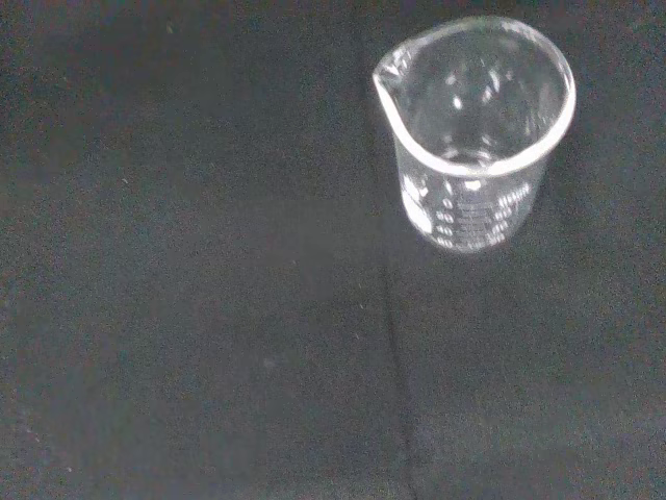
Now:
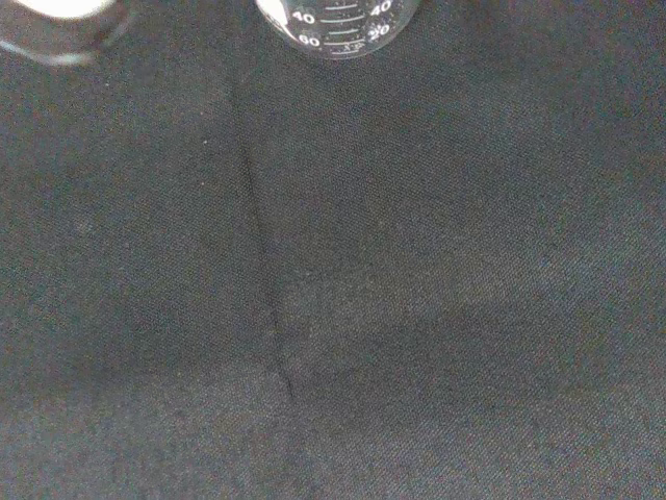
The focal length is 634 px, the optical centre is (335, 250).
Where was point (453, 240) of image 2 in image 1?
[550, 394]
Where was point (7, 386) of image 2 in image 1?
[204, 481]
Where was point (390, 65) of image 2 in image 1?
[501, 257]
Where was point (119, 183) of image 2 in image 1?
[296, 332]
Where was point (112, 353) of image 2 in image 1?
[283, 461]
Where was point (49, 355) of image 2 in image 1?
[237, 459]
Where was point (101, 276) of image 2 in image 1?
[279, 401]
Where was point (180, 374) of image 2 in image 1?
[333, 483]
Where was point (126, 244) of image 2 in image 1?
[299, 378]
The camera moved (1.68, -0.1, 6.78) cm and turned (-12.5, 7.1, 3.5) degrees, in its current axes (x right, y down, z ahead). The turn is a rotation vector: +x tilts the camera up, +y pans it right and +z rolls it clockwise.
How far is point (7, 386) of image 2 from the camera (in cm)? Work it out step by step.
In image 1: (204, 481)
Lens distortion: small
With the camera's turn undone = (204, 481) rotated by (12.5, -7.1, -3.5) degrees = (139, 348)
Parallax in x = 139 − 7 = 132 px
Pixels from centre = 139 − 335 = -196 px
Depth = (focal length × move right − pixels from centre × move ahead) / parallax = (634 × 1.68 − (-196) × 6.78) / 132 = (1065.12 − (-1328.88)) / 132 = 2394 / 132 = 18.1 cm
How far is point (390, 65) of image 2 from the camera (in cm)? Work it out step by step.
In image 1: (501, 257)
Lens distortion: small
With the camera's turn undone = (501, 257) rotated by (12.5, -7.1, -3.5) degrees = (418, 110)
Parallax in y = 110 − 65 = 45 px
Pixels from centre = 110 − 250 = -140 px
Depth = (focal length × move down − pixels from centre × move ahead) / parallax = (634 × (-0.1) − (-140) × 6.78) / 45 = (-63.4 − (-949.2)) / 45 = 885.8 / 45 = 19.7 cm
